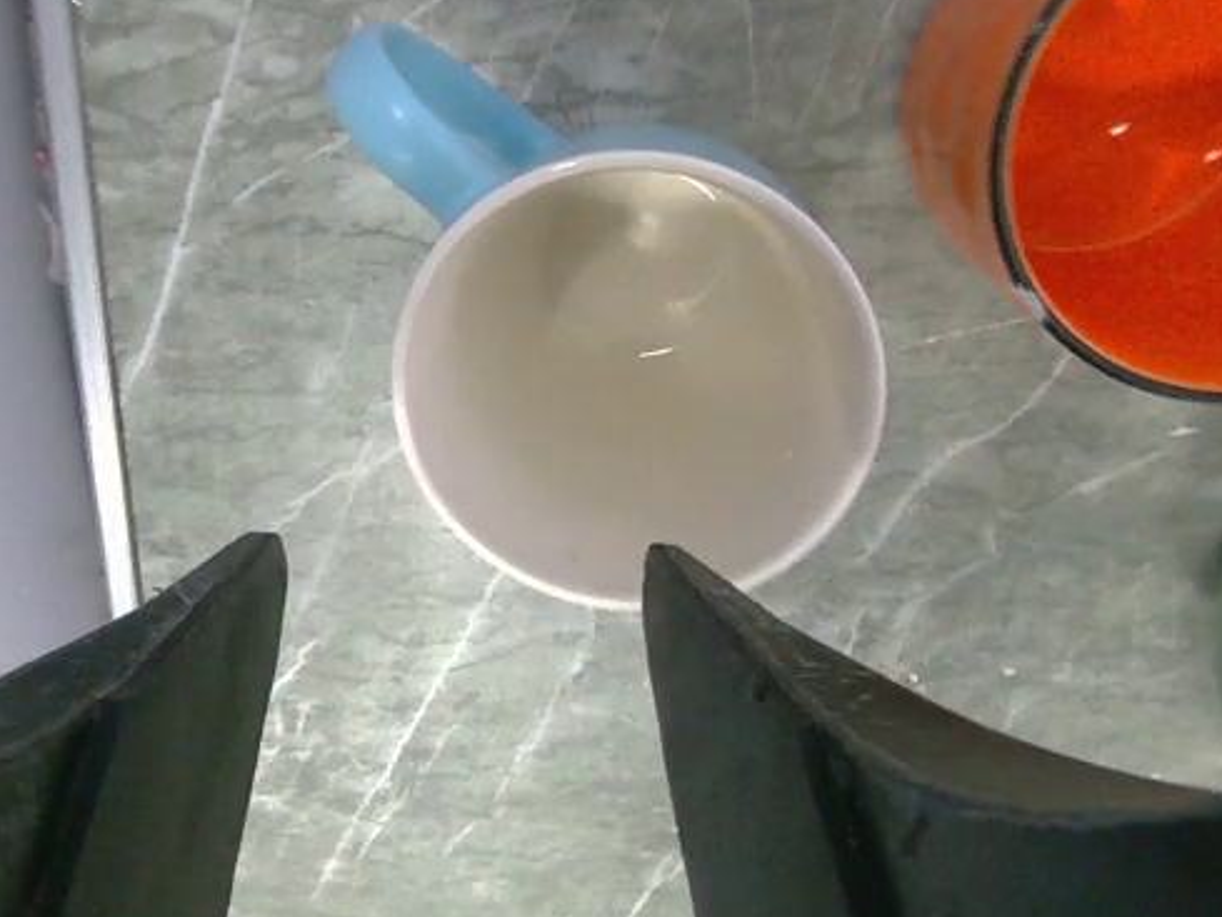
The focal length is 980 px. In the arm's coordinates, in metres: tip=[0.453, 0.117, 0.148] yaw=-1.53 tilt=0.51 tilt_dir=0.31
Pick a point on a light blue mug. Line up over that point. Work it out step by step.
Light blue mug: at (640, 348)
Going straight down, the gripper lands at: (553, 324)
Error right in the image ≈ 0.025 m
Error up in the image ≈ -0.006 m
Image right, in the arm's axes = (cos(yaw), sin(yaw)) = (cos(-1.53), sin(-1.53)) = (0.041, -0.999)
Image up, in the arm's axes = (-sin(yaw), cos(yaw)) = (0.999, 0.041)
Move = error right × image right + error up × image up = 0.025 × (0.041, -0.999) + (-0.006) × (0.999, 0.041) = (-0.005, -0.025) m
Target = tip + move = (0.453, 0.117) + (-0.005, -0.025) = (0.448, 0.092) m
Distance to move = √((-0.005)² + (-0.025)²) = 0.025 m
Already lined up (within 0.02 m)? 0.025 ≥ 0.02, so no
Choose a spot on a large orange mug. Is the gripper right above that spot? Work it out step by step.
Large orange mug: at (1085, 111)
Going straight down, the gripper lands at: (553, 324)
Error right in the image ≈ 0.123 m
Error up in the image ≈ 0.057 m
Image right, in the arm's axes = (cos(yaw), sin(yaw)) = (cos(-1.53), sin(-1.53)) = (0.041, -0.999)
Image up, in the arm's axes = (-sin(yaw), cos(yaw)) = (0.999, 0.041)
Move = error right × image right + error up × image up = 0.123 × (0.041, -0.999) + 0.057 × (0.999, 0.041) = (0.062, -0.121) m
Target = tip + move = (0.453, 0.117) + (0.062, -0.121) = (0.515, -0.004) m
Distance to move = √(0.062² + (-0.121)²) = 0.136 m
Lined up (within 0.02 m)? 0.136 ≥ 0.02, so no
